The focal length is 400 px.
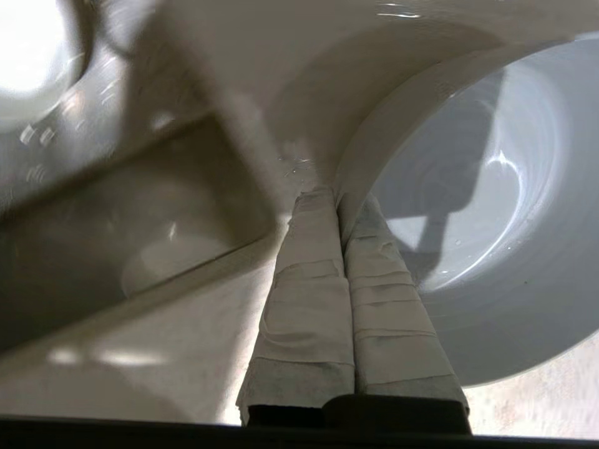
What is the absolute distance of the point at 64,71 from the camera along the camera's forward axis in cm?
30.8

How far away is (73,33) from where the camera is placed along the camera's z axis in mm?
297

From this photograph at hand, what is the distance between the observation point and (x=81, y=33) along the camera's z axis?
0.297m

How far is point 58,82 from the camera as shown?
0.311 m

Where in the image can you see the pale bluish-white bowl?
[519,205]
